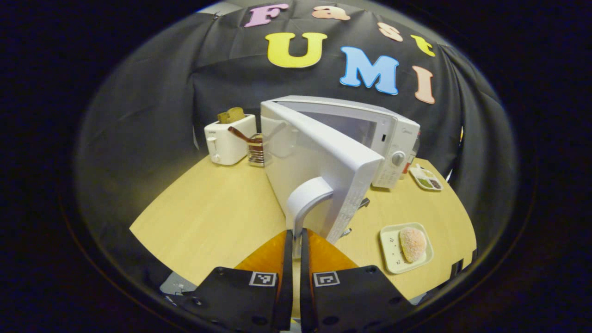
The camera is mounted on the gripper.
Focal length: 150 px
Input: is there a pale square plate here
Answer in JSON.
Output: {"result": true}
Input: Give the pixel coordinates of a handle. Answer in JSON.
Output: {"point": [305, 199]}
